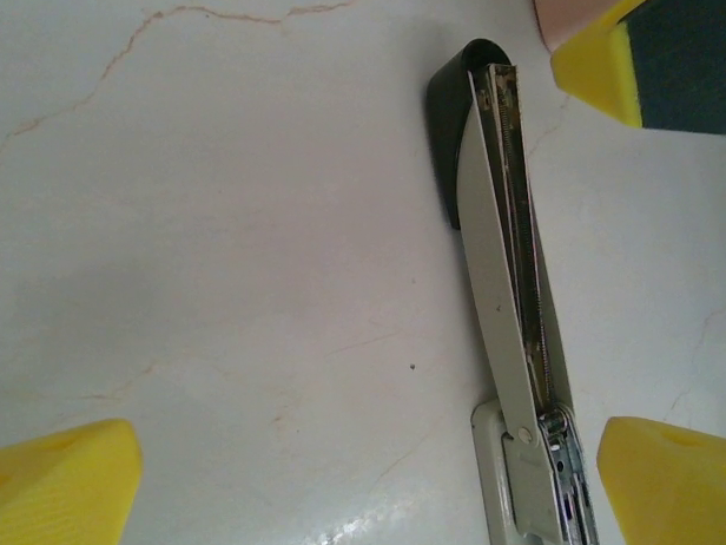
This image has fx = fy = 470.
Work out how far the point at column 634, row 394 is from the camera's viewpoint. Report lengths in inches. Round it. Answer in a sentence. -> The estimated depth of the point at column 634, row 394 from the camera is 9 inches.
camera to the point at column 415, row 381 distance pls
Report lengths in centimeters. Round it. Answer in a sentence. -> The distance between the lens and the point at column 415, row 381 is 17 centimeters.
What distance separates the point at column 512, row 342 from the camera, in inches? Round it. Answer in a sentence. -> The camera is separated from the point at column 512, row 342 by 7 inches.
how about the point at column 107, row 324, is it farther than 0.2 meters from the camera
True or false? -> false
